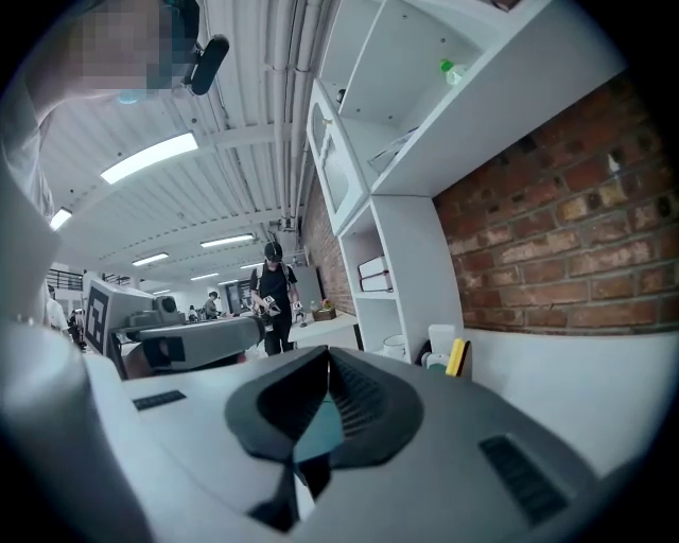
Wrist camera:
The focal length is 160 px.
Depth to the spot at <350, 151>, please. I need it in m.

0.38 meters

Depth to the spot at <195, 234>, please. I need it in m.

2.76 meters

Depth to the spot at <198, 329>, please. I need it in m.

0.09 meters

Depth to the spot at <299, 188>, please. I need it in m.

2.14 meters

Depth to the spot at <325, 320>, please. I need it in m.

1.59 meters

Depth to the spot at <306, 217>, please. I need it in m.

2.97 meters

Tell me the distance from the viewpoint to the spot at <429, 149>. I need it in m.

0.22 meters

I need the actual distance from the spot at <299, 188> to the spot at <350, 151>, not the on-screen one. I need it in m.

2.02 meters

